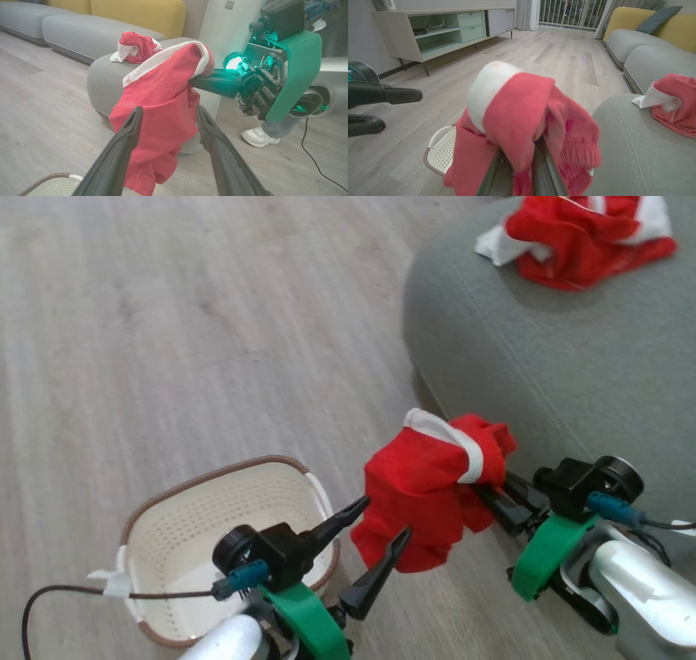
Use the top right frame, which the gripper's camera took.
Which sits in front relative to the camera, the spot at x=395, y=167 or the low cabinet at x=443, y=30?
spot at x=395, y=167
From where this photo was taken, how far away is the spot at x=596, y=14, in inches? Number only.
135.1
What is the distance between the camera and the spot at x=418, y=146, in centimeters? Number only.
66.5
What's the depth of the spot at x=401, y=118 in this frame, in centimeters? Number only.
81.5
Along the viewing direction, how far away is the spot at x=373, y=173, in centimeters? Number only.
54.7
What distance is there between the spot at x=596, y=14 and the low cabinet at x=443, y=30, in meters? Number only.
3.753
